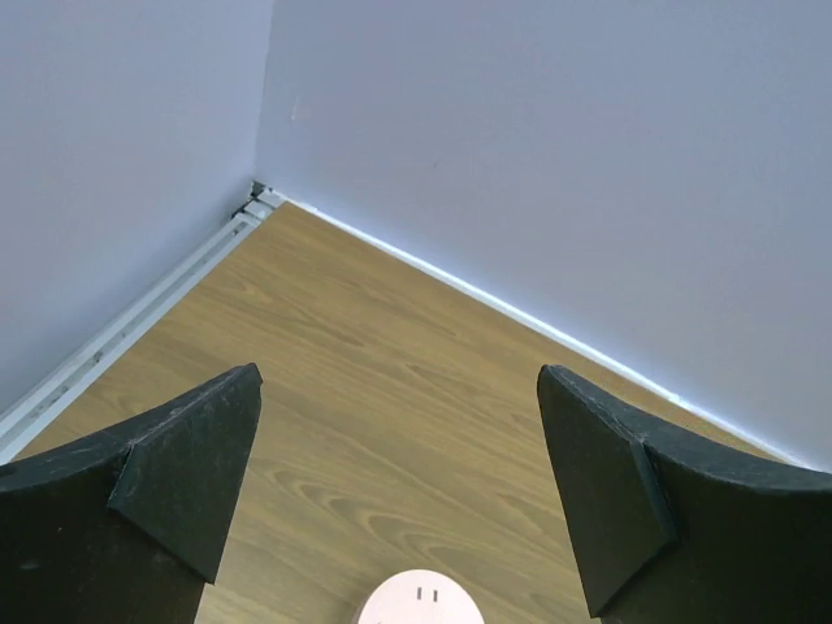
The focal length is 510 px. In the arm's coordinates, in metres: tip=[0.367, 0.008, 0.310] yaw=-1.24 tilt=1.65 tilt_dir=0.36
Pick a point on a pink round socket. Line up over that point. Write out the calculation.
Pink round socket: pixel (417, 597)
Going straight down, the gripper lands at: (267, 620)
Gap right in the picture ≈ 0.101 m
Gap up in the picture ≈ 0.017 m
Picture right, in the arm's axes = (cos(yaw), sin(yaw)) = (cos(-1.24), sin(-1.24)) = (0.325, -0.946)
Picture up, in the arm's axes = (-sin(yaw), cos(yaw)) = (0.946, 0.325)
Move = gap right × picture right + gap up × picture up = 0.101 × (0.325, -0.946) + 0.017 × (0.946, 0.325) = (0.049, -0.090) m
Goal = tip + move = (0.367, 0.008) + (0.049, -0.090) = (0.416, -0.082) m
Distance to move = √(0.049² + (-0.090)²) = 0.102 m
Lined up already (within 0.02 m)? 0.102 ≥ 0.02, so no
